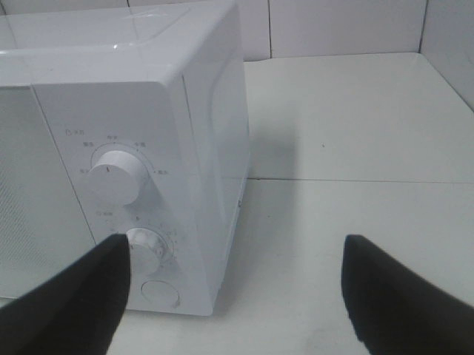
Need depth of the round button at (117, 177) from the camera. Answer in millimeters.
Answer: 254 millimeters.
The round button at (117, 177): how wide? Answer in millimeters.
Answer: 34 millimeters.
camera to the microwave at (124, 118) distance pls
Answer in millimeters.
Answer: 247 millimeters.
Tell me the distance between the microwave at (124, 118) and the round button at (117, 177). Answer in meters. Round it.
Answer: 0.04 meters.
